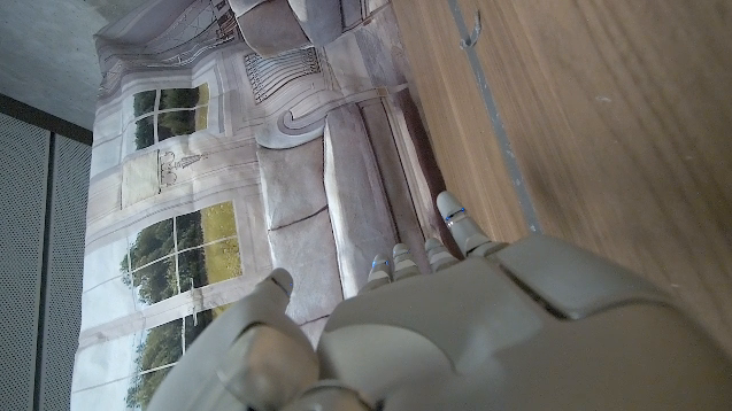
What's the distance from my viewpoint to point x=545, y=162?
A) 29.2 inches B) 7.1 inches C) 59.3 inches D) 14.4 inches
B
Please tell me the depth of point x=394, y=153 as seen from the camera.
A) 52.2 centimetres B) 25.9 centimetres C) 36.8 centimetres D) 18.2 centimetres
A
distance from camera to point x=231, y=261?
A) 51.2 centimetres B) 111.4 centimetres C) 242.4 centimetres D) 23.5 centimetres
A
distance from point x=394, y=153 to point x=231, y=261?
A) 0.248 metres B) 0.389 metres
B
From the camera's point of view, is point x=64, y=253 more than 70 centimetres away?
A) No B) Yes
B
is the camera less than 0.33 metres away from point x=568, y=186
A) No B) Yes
B
